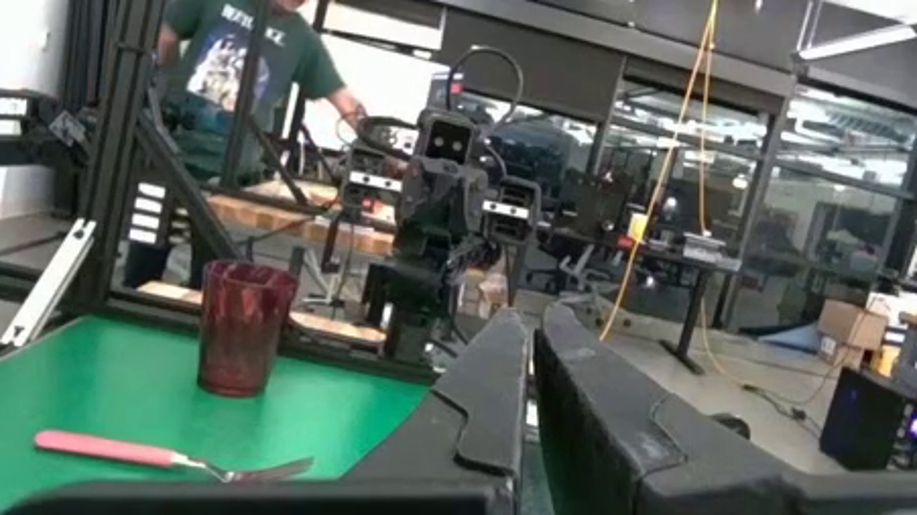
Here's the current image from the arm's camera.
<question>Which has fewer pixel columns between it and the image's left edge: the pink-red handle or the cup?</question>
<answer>The pink-red handle.</answer>
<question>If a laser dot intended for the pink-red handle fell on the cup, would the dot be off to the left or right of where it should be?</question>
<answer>Right.</answer>
